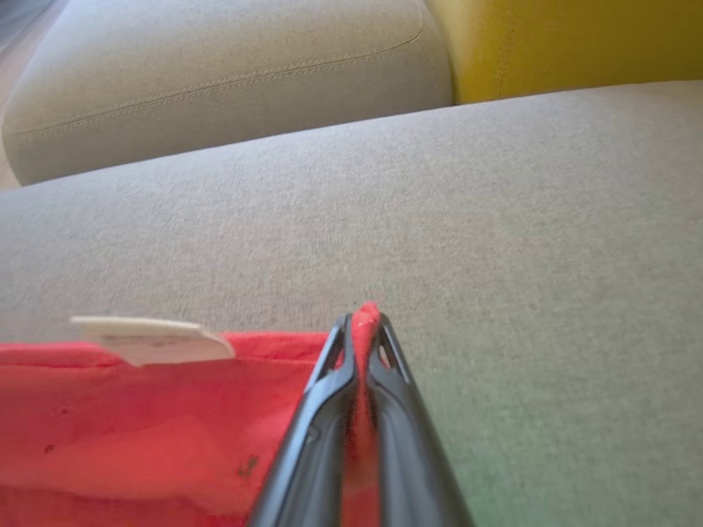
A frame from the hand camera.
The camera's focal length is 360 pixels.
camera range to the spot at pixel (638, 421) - 12.3 cm
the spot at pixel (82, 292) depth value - 20.6 cm
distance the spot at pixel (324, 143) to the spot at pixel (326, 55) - 23.2 cm
